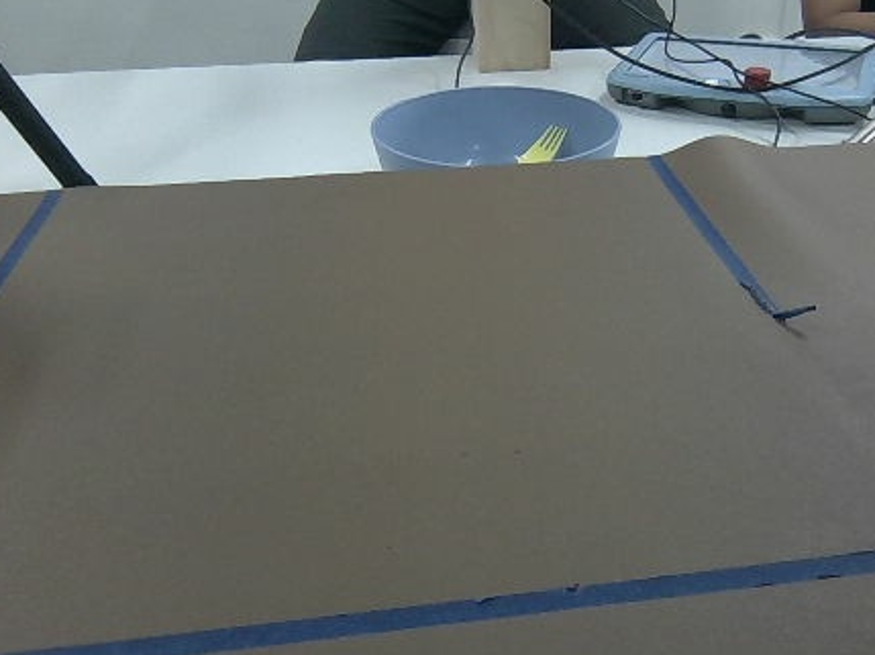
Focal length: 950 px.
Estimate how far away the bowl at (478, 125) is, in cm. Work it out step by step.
Actual size ~ 19.6 cm
Opposite edges: (372, 132), (618, 118)
Size in pixels = sqrt((618 - 372)**2 + (132 - 118)**2) = 246 px
Depth = focal length * actual size / size in pixels = 950 * 19.6 / 246 = 75.7 cm
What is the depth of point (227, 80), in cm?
116.7
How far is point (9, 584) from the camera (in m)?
0.326
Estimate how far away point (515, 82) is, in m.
1.163
